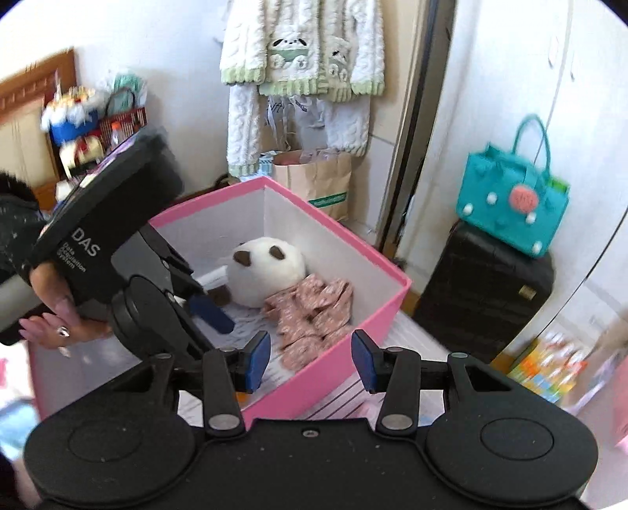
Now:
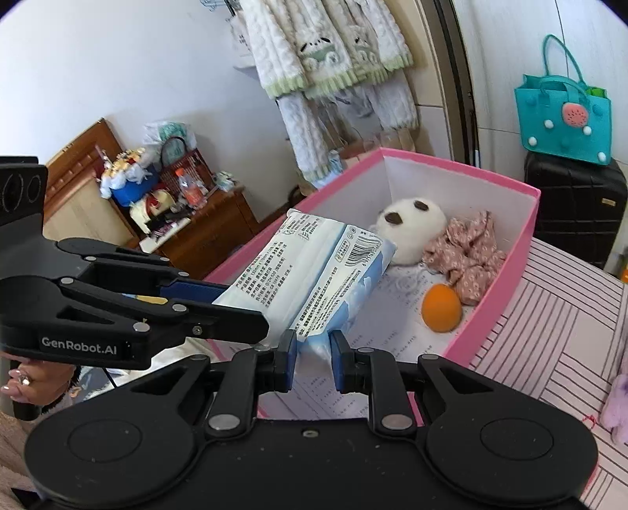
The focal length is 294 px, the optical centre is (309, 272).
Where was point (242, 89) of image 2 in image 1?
[212, 62]
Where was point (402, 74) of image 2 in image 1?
[367, 100]
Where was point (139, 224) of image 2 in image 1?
[64, 166]
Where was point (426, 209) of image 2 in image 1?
[281, 258]
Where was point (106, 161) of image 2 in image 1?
[57, 91]
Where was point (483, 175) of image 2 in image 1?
[355, 244]
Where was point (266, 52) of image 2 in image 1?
[237, 35]
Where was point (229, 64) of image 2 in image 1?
[210, 34]
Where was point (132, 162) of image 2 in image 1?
[78, 101]
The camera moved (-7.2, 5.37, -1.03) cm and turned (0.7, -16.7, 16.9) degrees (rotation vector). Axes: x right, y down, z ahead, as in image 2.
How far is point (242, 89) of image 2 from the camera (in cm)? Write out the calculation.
Same point in image 1: (212, 62)
Lens distortion: too large to triangulate
Estimated depth ≈ 122.6 cm
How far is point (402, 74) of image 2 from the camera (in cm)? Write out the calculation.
Same point in image 1: (367, 100)
Lens distortion: too large to triangulate
Estimated depth ≈ 92.4 cm
